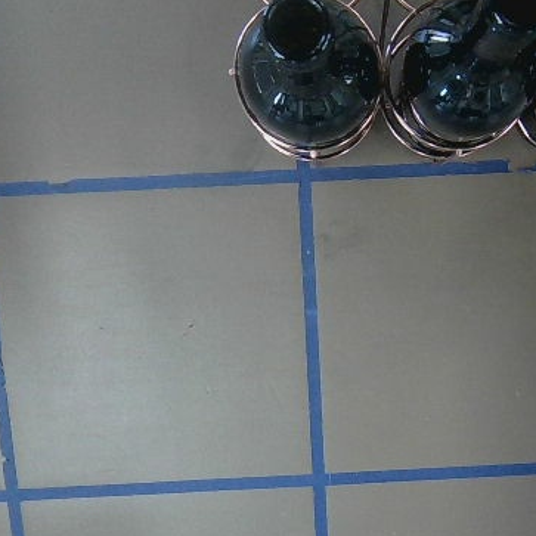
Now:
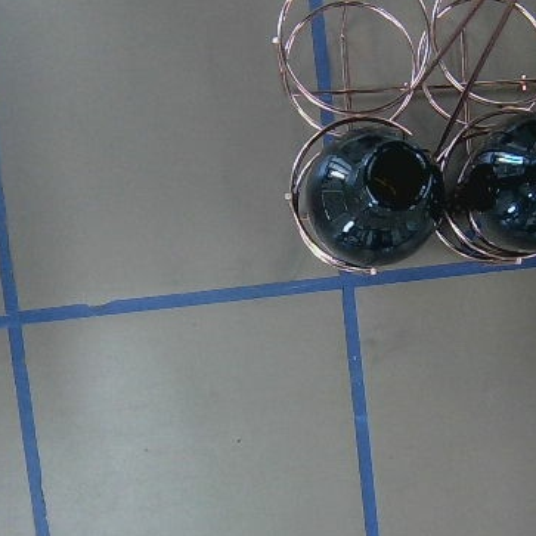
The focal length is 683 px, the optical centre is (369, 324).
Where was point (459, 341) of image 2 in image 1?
[412, 243]
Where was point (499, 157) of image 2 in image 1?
[433, 35]
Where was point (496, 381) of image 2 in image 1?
[446, 285]
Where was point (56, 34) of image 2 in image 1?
out of view
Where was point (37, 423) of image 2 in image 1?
out of view
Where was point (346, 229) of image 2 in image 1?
[276, 101]
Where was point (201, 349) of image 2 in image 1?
[158, 233]
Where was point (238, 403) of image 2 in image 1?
[192, 289]
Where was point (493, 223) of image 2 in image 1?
[428, 108]
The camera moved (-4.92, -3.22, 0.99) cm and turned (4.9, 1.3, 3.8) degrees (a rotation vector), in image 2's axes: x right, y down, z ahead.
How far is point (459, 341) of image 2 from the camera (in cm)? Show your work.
Same point in image 1: (412, 243)
Lens distortion: small
Corrected for the turn = (412, 243) rotated by (-4.9, -1.3, -3.8) degrees = (393, 300)
Shift in x = 393 - 459 = -66 px
Pixels from centre = 393 - 369 = 24 px
Depth = (focal length · move right - pixels from centre · move ahead) / shift = (683 · (-4.92) - 24 · 0.99) / (-66) = (-3360.36 - 23.76) / (-66) = -3384.12 / (-66) = 51.3 cm
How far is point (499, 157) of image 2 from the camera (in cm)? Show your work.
Same point in image 1: (433, 35)
Lens distortion: small
Corrected for the turn = (433, 35) rotated by (-4.9, -1.3, -3.8) degrees = (399, 99)
Shift in x = 399 - 499 = -100 px
Pixels from centre = 399 - 369 = 30 px
Depth = (focal length · move right - pixels from centre · move ahead) / shift = (683 · (-4.92) - 30 · 0.99) / (-100) = (-3360.36 - 29.7) / (-100) = -3390.06 / (-100) = 33.9 cm
